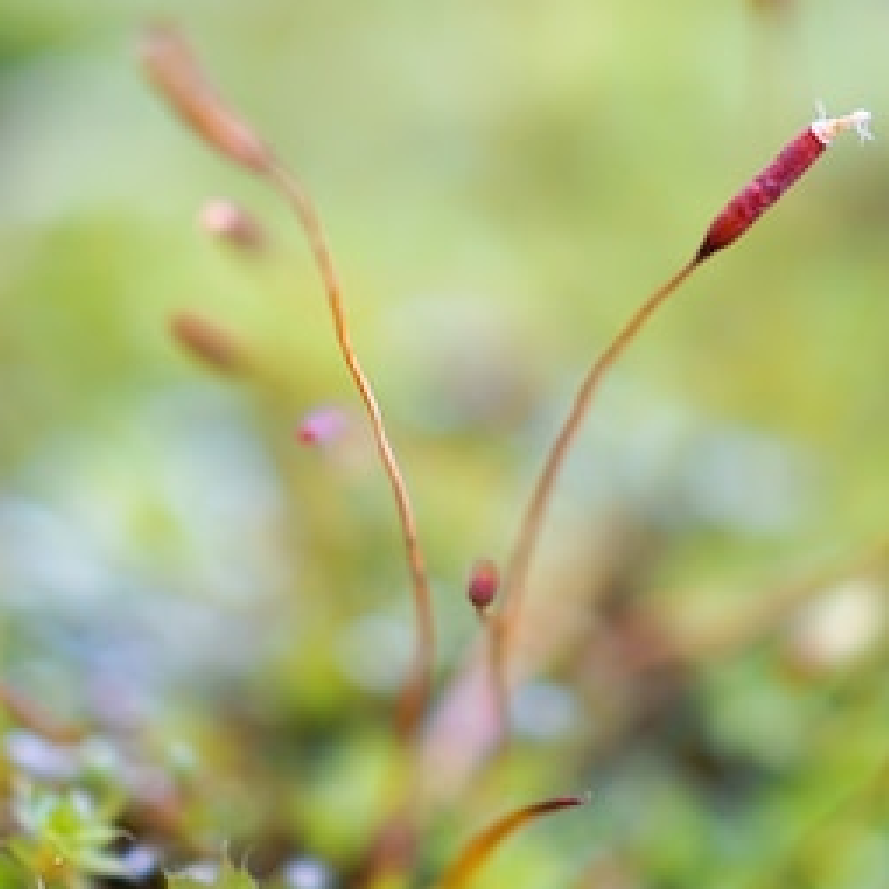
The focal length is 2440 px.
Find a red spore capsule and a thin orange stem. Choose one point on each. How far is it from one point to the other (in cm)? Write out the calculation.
Red spore capsule: at (778, 180), depth ≈ 3.9 cm
Thin orange stem: at (271, 169), depth ≈ 4.4 cm
Offset across the image ≈ 0.9 cm
Depth offset = 4.4 - 3.9 = 0.5 cm
Distance = √(offset across the image² + depth offset²) = √(0.9² + 0.5²) = 1.0 cm
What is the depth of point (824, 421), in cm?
5.9
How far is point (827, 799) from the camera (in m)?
0.050
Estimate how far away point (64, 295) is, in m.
0.061
